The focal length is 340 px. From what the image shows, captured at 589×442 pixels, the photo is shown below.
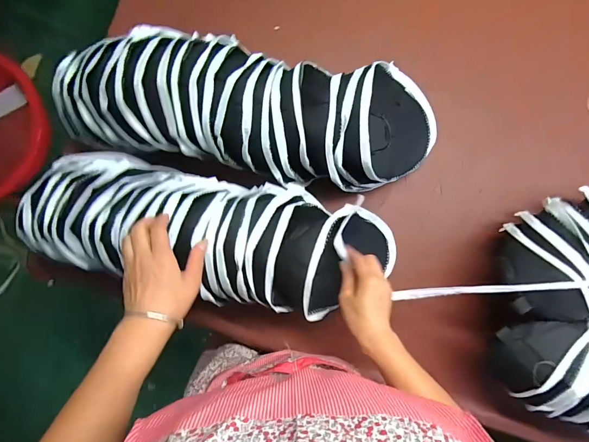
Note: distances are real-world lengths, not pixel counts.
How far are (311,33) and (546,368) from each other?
70.8 cm

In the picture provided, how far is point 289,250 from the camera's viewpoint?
51.1 centimetres

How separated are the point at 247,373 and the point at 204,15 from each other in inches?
26.62

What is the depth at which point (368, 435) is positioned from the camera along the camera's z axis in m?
0.248

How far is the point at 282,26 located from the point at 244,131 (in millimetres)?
328

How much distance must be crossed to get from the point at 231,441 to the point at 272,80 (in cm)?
45.5

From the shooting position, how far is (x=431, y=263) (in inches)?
26.51

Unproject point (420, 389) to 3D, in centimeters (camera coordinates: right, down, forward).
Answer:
(15.9, 21.3, 42.9)

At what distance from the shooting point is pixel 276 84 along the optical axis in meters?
0.504

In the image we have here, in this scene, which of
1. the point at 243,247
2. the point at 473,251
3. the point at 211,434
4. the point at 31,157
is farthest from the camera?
the point at 31,157

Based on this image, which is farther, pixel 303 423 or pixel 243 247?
pixel 243 247

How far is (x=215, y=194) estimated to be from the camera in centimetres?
51.1

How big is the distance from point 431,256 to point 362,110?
0.331 meters

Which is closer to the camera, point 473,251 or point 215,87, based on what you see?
point 215,87

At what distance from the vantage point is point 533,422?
0.653 meters

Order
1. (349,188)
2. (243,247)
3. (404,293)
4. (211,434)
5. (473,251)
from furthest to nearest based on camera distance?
(473,251)
(349,188)
(404,293)
(243,247)
(211,434)

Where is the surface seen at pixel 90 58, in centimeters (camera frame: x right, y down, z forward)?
(-30.9, -24.6, 50.0)

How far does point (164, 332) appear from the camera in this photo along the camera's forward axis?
1.286 feet

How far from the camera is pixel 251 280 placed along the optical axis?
49.1cm

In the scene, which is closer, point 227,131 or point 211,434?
point 211,434

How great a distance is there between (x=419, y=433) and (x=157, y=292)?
0.301 meters

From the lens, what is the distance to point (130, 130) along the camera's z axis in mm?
518

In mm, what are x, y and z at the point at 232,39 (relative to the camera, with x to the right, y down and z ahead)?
(-102, -294, 542)
